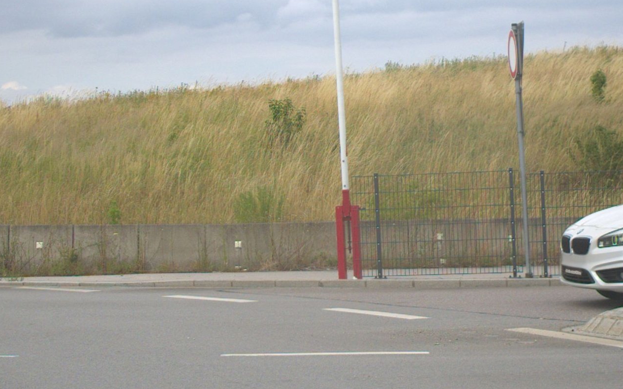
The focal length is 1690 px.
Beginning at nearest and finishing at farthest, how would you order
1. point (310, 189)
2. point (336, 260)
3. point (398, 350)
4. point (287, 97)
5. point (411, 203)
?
point (398, 350), point (336, 260), point (411, 203), point (310, 189), point (287, 97)

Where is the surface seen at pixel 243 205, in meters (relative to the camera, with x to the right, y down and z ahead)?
(-1.15, 0.18, 28.61)

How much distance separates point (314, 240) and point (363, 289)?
4910 mm

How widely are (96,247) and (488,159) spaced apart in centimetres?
951

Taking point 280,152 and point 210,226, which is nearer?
point 210,226

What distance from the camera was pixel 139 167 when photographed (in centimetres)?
3080

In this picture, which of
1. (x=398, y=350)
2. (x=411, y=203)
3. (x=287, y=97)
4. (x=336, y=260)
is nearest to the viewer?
(x=398, y=350)

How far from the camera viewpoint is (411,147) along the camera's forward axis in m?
33.3

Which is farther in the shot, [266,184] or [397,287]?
[266,184]

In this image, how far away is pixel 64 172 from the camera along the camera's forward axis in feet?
102

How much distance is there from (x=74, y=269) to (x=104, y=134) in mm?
9842

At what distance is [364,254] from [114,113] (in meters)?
17.8

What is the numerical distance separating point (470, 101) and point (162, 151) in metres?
8.63

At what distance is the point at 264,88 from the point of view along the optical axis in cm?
3836

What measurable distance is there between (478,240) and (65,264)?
6147mm

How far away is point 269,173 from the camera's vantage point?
3053cm

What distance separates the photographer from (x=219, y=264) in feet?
82.1

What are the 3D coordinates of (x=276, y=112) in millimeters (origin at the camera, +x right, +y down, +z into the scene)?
(-767, -1772, 36849)

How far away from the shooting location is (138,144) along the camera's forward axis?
32.0m

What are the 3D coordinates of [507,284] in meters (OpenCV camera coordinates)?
(2.34, 1.06, 20.16)

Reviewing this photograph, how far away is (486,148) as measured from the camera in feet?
108

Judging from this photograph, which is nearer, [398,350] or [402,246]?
[398,350]

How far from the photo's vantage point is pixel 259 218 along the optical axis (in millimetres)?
26688
